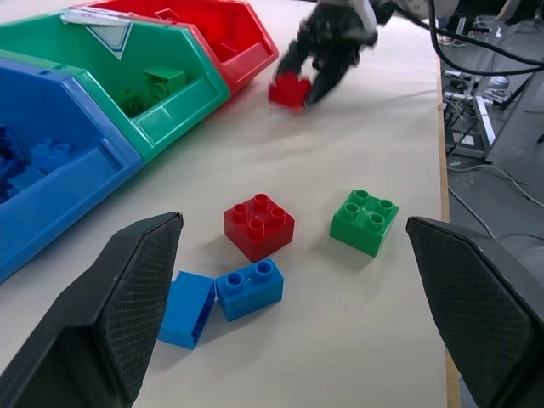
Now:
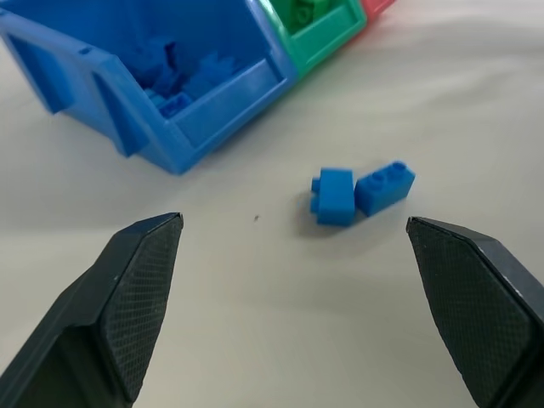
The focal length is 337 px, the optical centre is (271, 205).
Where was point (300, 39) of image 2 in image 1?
[144, 121]
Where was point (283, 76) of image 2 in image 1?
[122, 165]
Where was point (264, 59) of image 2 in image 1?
[96, 148]
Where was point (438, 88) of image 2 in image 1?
[301, 157]
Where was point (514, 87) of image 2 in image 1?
[371, 152]
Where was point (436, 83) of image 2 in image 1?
[300, 152]
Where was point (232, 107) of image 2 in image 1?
[51, 210]
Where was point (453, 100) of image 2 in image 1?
[314, 170]
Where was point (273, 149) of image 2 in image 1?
hidden
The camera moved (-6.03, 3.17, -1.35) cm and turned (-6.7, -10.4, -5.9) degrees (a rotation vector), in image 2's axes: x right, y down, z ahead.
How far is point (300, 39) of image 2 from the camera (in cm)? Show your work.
Same point in image 1: (144, 121)
Lens distortion: small
Corrected for the turn = (144, 121) rotated by (6.7, 10.4, 5.9) degrees = (218, 73)
Disparity in x = 218 − 300 = -82 px
Pixels from centre = 218 − 271 = -53 px
Depth = (focal length × move right − pixels from centre × move ahead) ÷ disparity = (337 × (-6.03) − (-53) × (-1.35)) ÷ (-82) = (-2032.11 − 71.55) ÷ (-82) = -2103.66 ÷ (-82) = 25.7 cm
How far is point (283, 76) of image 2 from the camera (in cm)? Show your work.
Same point in image 1: (122, 165)
Lens distortion: small
Corrected for the turn = (122, 165) rotated by (6.7, 10.4, 5.9) degrees = (194, 116)
Disparity in x = 194 − 283 = -89 px
Pixels from centre = 194 − 271 = -77 px
Depth = (focal length × move right − pixels from centre × move ahead) ÷ disparity = (337 × (-6.03) − (-77) × (-1.35)) ÷ (-89) = (-2032.11 − 103.95) ÷ (-89) = -2136.06 ÷ (-89) = 24.0 cm
